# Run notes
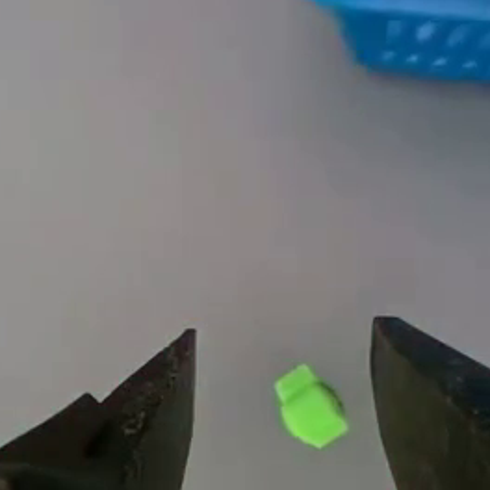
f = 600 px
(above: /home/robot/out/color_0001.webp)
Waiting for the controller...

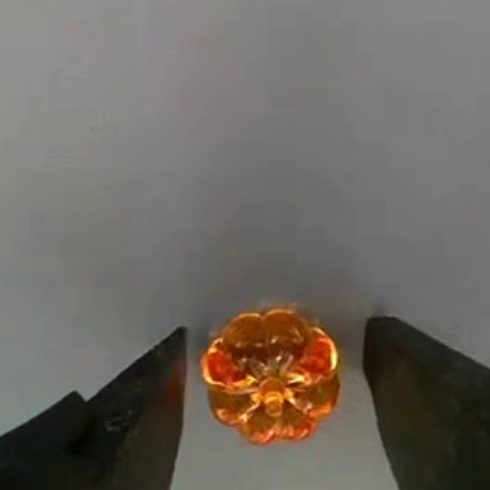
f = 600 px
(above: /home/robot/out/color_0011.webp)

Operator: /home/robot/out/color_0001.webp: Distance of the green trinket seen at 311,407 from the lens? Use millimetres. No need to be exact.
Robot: 149
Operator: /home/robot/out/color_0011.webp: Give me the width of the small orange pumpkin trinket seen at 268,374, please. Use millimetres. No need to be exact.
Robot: 21
